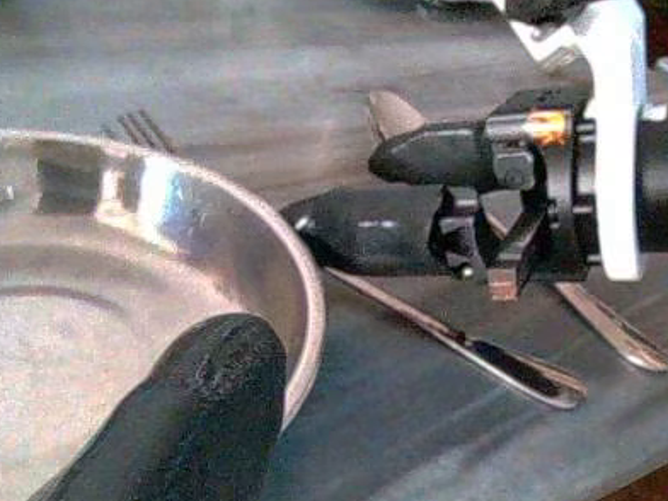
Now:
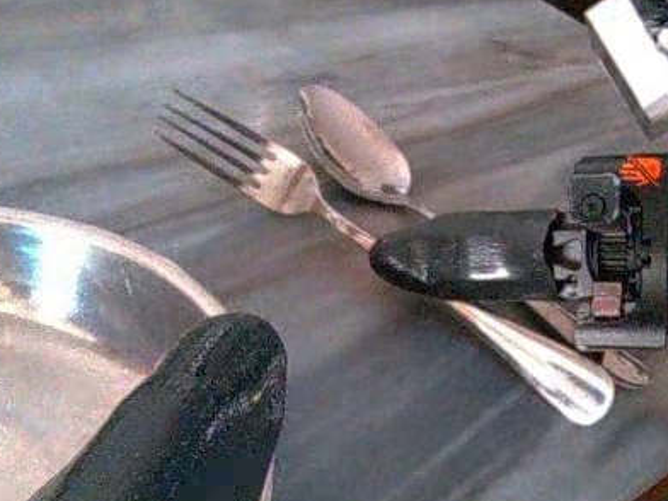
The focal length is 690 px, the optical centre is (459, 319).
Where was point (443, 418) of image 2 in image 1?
[477, 376]
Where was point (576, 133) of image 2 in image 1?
hidden
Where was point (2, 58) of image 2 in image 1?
[111, 55]
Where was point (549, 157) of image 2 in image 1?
hidden
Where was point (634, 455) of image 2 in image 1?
[652, 427]
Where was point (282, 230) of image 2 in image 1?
hidden
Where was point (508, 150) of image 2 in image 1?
hidden
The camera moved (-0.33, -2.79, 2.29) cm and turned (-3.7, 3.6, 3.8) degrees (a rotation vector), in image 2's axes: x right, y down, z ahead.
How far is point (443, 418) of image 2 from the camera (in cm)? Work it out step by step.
In image 1: (477, 376)
Lens distortion: small
Without the rotation = (477, 376) rotated by (3.7, -3.6, -3.8) degrees = (436, 331)
Disparity in y = 331 - 418 = -87 px
Pixels from centre = 331 - 319 = 12 px
Depth = (focal length × move down - pixels from centre × move ahead) / disparity = (690 × (-2.79) - 12 × 2.29) / (-87) = (-1925.1 - 27.48) / (-87) = -1952.58 / (-87) = 22.4 cm
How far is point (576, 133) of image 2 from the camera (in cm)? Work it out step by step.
In image 1: hidden, so can't triangulate
Depth ≈ 41.3 cm
